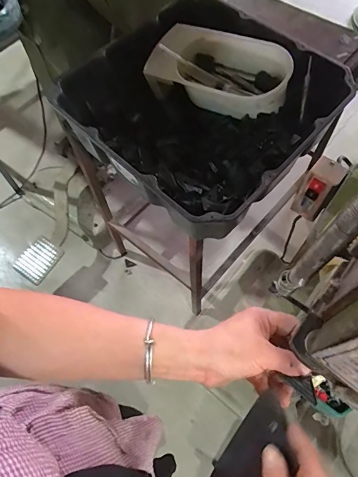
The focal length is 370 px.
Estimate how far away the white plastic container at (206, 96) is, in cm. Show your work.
Edge pixels: (148, 56), (286, 92)
Physical span ~ 29.9 cm
Apparent span = sqrt((286 - 148)**2 + (92 - 56)**2) = 143 px
Depth = focal length * physical span / apparent span = 370 * 29.9 / 143 = 77.4 cm
